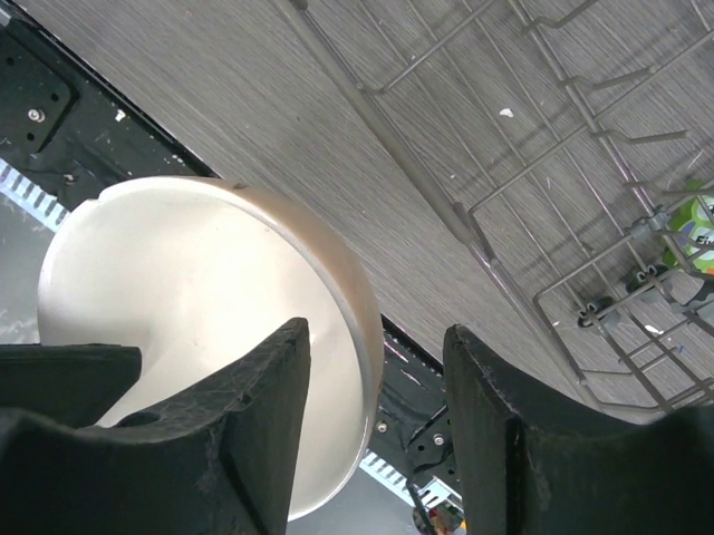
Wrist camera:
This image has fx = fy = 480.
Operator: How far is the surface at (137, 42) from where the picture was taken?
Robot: It's about 0.385 meters away.
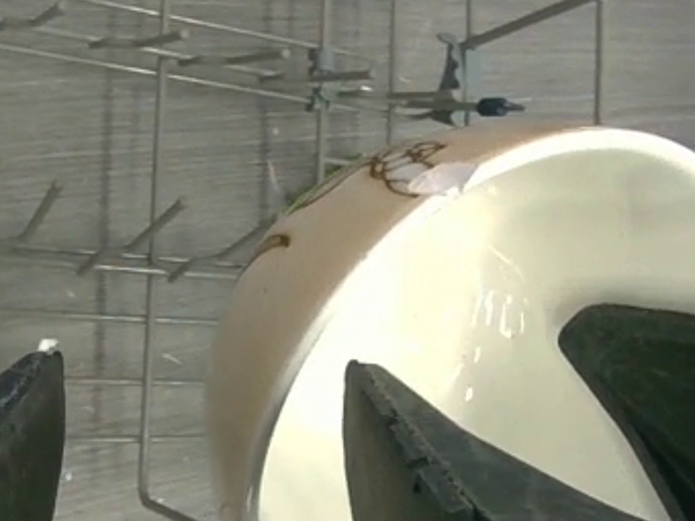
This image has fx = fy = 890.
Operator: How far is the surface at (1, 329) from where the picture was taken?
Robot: It's about 0.390 meters away.
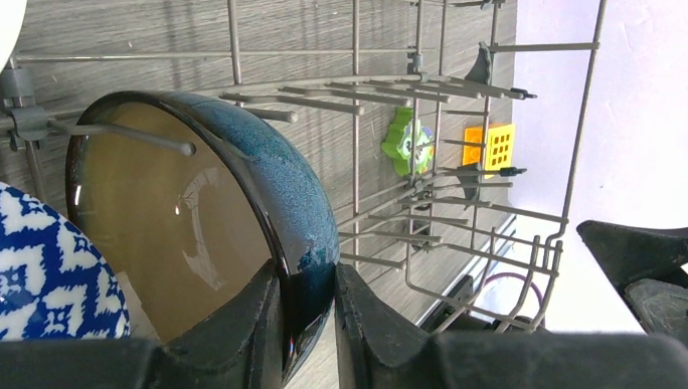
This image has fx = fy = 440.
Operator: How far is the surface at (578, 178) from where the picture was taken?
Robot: It's about 0.733 meters away.
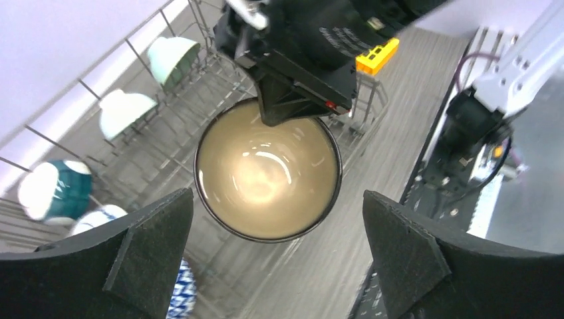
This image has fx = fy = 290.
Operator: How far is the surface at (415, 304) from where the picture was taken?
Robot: It's about 0.091 meters away.
